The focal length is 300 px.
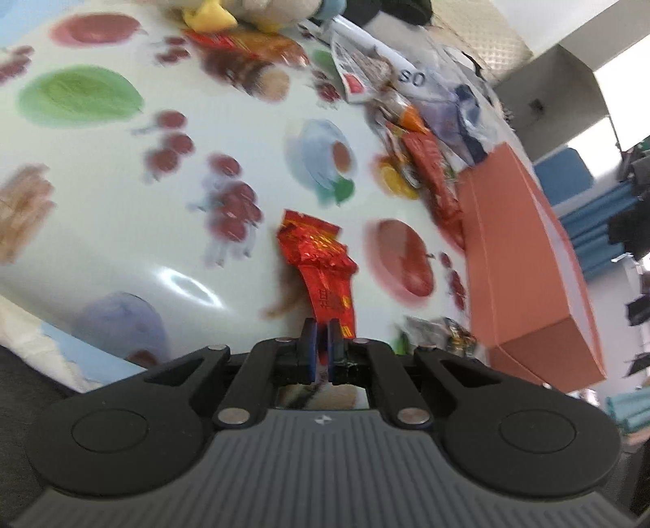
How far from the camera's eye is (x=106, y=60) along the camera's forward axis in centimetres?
16.5

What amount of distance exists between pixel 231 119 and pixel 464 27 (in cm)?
191.5

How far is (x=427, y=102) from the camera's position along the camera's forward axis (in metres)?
0.425

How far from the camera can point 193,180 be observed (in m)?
0.177

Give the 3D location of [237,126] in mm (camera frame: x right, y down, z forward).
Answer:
(-71, -106, 227)

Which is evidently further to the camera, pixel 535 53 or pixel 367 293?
pixel 535 53

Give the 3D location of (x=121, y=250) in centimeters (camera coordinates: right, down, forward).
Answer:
(-10.4, -0.2, 13.1)

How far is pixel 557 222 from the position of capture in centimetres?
48.9

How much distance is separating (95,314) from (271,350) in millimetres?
98

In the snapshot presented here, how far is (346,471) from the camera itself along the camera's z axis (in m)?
0.045

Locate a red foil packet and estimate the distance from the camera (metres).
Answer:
(321, 260), 0.176 metres

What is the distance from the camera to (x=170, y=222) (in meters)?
0.156

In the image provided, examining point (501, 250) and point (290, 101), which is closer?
point (290, 101)

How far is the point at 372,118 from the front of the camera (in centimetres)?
38.3

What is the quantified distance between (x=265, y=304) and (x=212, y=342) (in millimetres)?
39

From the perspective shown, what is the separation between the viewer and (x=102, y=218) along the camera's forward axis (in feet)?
0.424

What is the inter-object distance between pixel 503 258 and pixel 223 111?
333 millimetres

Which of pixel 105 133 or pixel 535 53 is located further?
pixel 535 53
